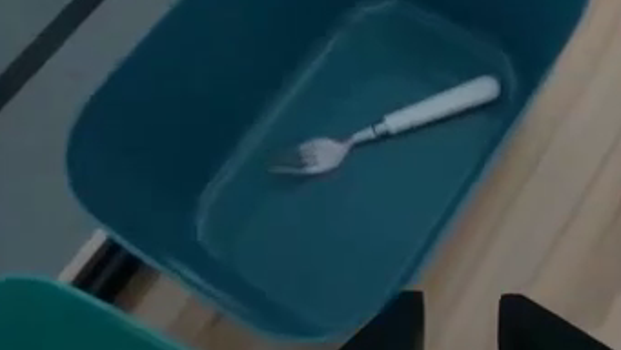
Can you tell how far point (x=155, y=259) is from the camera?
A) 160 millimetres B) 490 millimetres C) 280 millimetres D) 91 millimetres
C
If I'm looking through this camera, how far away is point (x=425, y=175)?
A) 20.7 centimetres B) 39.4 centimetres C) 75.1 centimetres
B
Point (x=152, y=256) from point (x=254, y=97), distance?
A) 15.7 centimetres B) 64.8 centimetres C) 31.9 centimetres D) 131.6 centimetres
A
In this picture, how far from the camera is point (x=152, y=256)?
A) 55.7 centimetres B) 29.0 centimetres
B
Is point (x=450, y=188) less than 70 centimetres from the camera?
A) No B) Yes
B
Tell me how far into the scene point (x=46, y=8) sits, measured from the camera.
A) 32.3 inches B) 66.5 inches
B
